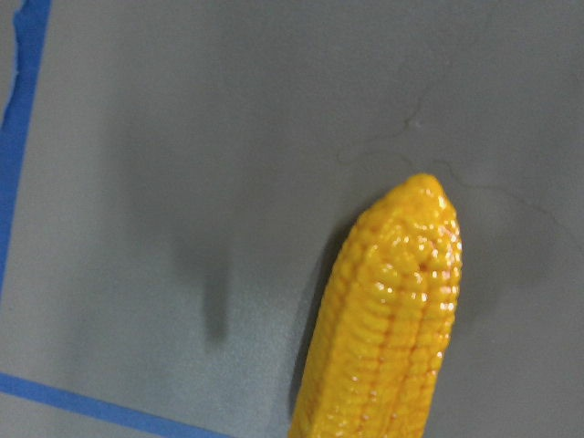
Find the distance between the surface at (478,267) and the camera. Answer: 0.152 m.
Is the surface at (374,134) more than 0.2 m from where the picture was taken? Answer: No.
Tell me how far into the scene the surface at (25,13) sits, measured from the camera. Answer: 0.124 m.
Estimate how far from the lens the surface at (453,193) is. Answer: 0.143 m.
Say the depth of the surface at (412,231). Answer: 0.117 m.
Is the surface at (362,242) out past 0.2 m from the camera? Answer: No.
